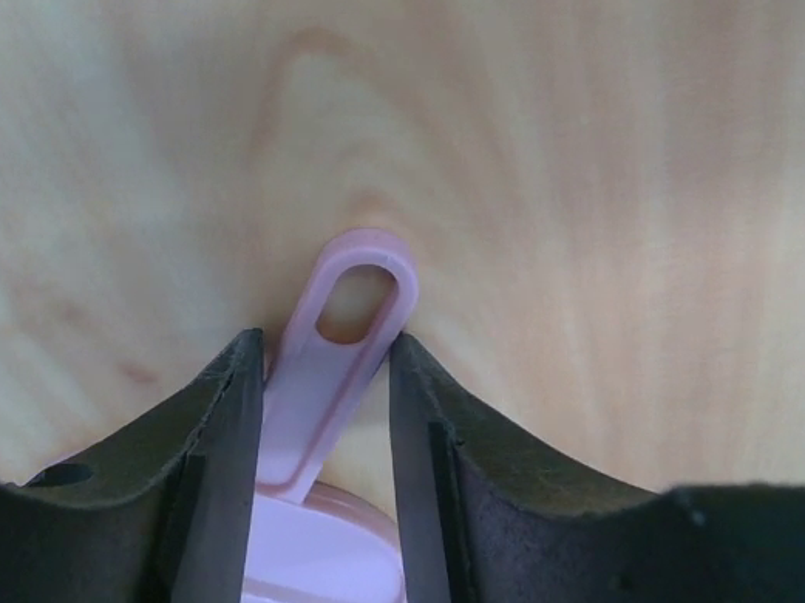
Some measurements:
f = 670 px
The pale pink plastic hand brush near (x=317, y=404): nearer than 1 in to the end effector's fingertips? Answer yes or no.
Yes.
